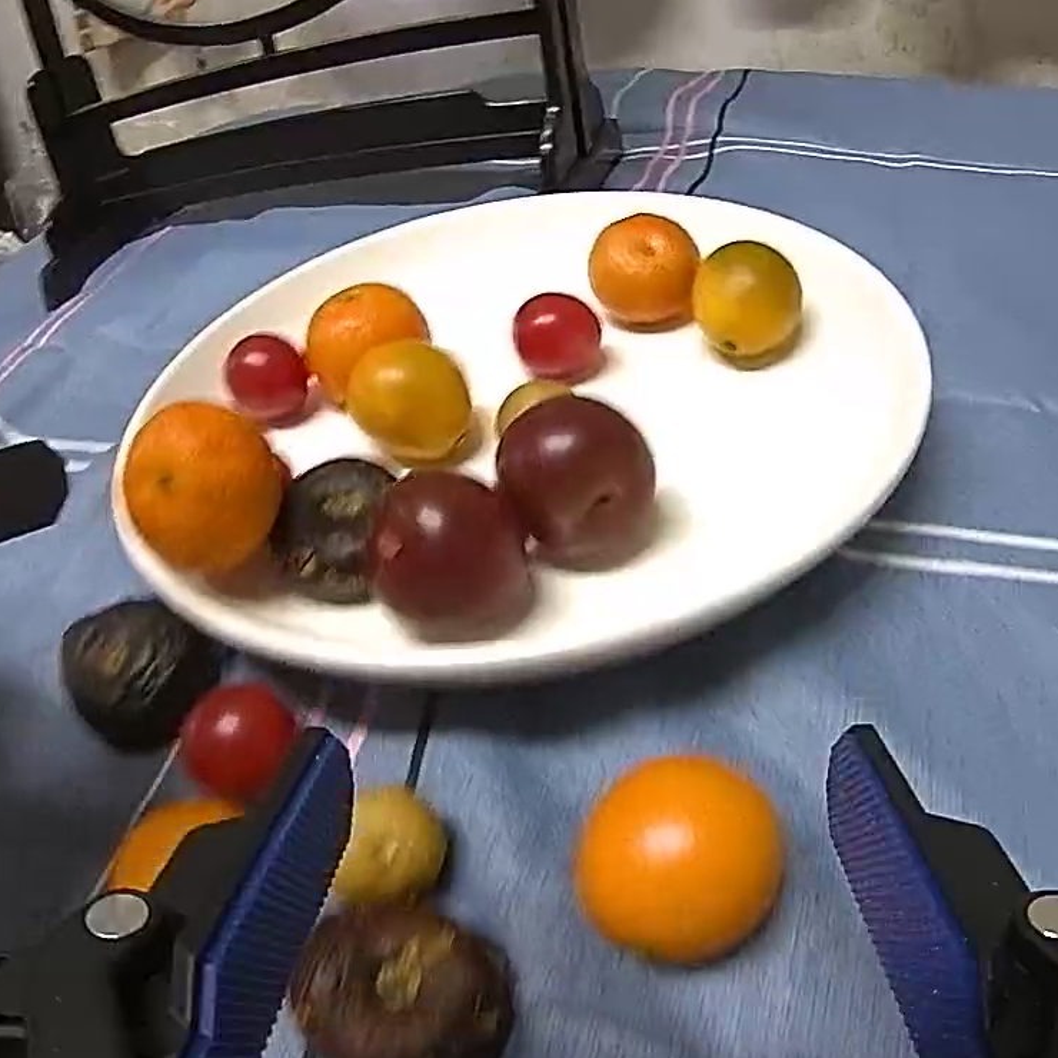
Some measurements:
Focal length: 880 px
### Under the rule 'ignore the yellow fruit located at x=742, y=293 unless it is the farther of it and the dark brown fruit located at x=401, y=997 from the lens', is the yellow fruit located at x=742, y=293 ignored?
no

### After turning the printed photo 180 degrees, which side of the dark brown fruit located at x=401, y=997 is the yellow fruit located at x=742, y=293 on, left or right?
left

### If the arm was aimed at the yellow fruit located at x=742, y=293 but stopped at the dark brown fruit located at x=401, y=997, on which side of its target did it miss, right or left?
left

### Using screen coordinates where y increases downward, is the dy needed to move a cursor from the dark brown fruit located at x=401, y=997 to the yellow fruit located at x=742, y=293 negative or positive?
negative

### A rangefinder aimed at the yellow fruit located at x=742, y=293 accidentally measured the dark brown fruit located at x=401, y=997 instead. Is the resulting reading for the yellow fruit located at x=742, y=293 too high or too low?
too low

